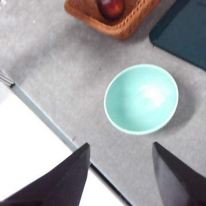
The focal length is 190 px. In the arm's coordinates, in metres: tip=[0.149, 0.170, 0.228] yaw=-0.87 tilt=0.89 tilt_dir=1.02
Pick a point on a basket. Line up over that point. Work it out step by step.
Basket: at (121, 23)
Where the gripper would land: (168, 179)
Gap right in the picture ~ -0.050 m
Gap up in the picture ~ 0.270 m
Picture right, in the arm's axes = (cos(yaw), sin(yaw)) = (cos(-0.87), sin(-0.87)) = (0.645, -0.764)
Picture up, in the arm's axes = (-sin(yaw), cos(yaw)) = (0.764, 0.645)
Move = gap right * picture right + gap up * picture up = -0.050 * (0.645, -0.764) + 0.270 * (0.764, 0.645) = (0.174, 0.212) m
New position = tip + move = (0.149, 0.170) + (0.174, 0.212) = (0.323, 0.382) m
Distance to move = sqrt(0.174**2 + 0.212**2) = 0.274 m
Lined up before moving (within 0.02 m)? 0.274 >= 0.02, so no
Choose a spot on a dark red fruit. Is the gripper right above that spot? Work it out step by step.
Dark red fruit: at (111, 7)
Where the gripper would land: (168, 179)
Gap right in the picture ~ -0.077 m
Gap up in the picture ~ 0.341 m
Picture right, in the arm's axes = (cos(yaw), sin(yaw)) = (cos(-0.87), sin(-0.87)) = (0.645, -0.764)
Picture up, in the arm's axes = (-sin(yaw), cos(yaw)) = (0.764, 0.645)
Move = gap right * picture right + gap up * picture up = -0.077 * (0.645, -0.764) + 0.341 * (0.764, 0.645) = (0.211, 0.279) m
New position = tip + move = (0.149, 0.170) + (0.211, 0.279) = (0.360, 0.449) m
Distance to move = sqrt(0.211**2 + 0.279**2) = 0.350 m
Lined up (within 0.02 m)? 0.350 >= 0.02, so no
